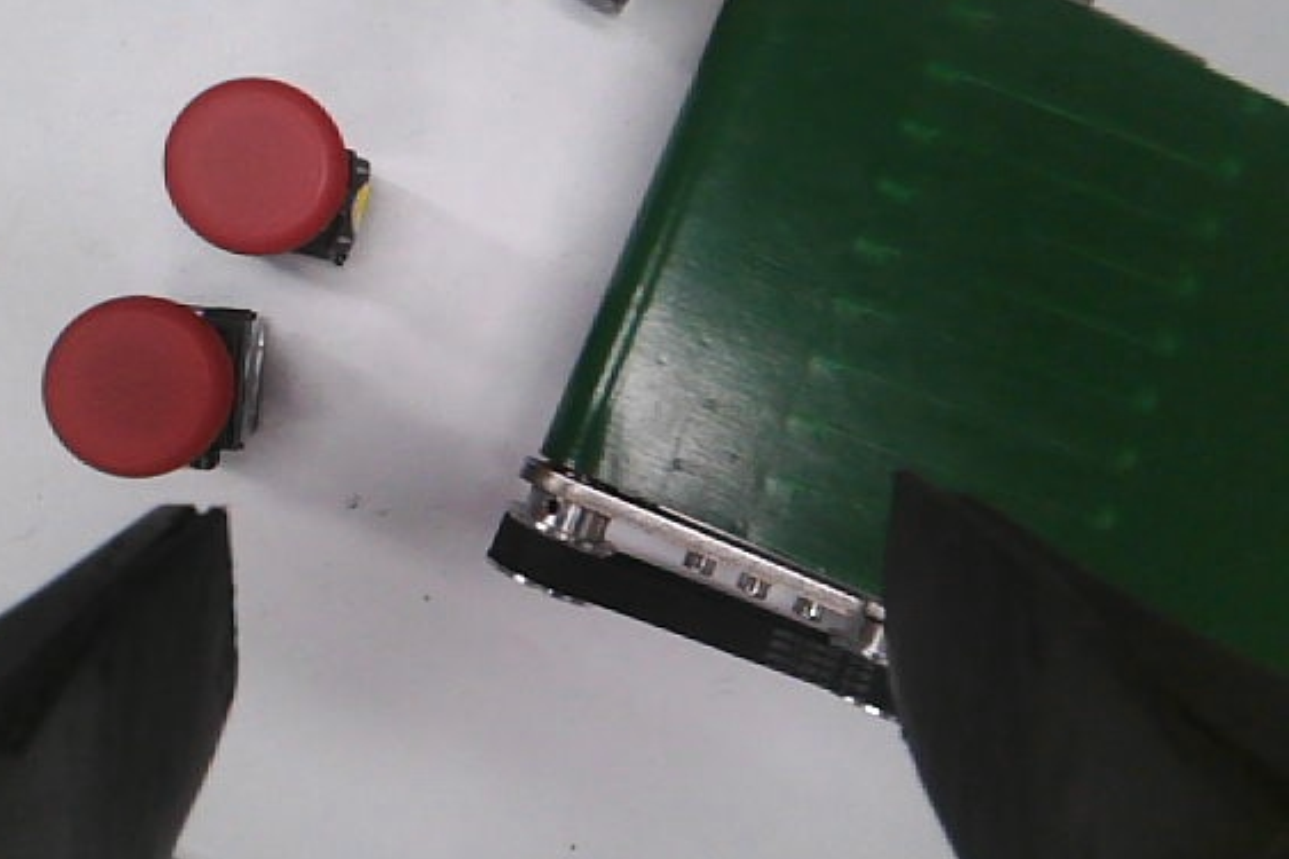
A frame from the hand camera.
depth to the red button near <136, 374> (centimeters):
23.7
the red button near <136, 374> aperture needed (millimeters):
38
